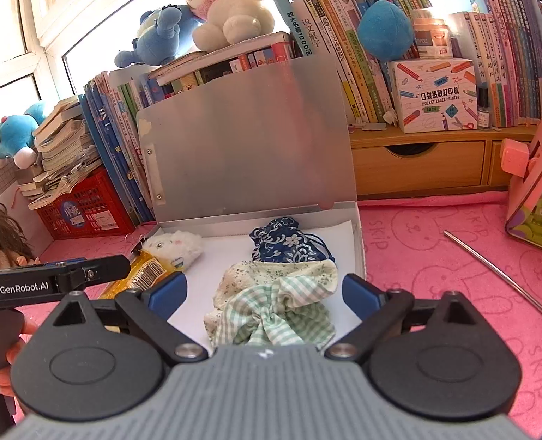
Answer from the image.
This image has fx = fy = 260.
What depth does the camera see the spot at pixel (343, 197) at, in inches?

about 12.3 in

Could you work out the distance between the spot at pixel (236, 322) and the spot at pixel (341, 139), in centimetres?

about 23.0 cm

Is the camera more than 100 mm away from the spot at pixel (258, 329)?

yes

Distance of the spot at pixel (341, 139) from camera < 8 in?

no

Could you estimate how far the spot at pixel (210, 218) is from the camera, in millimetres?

about 361 mm

